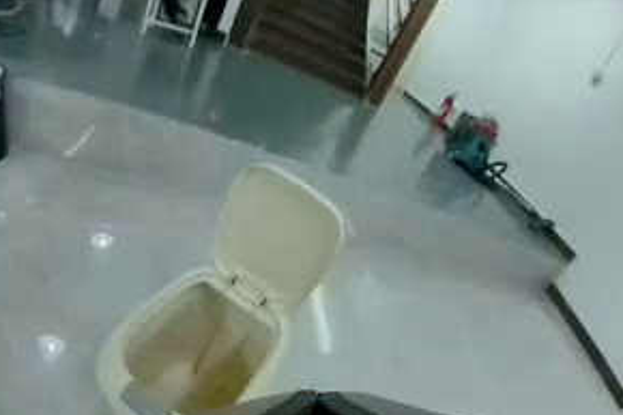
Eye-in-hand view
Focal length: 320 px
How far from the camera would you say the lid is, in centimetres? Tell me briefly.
Estimated at 47.4 cm.
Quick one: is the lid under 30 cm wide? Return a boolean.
true
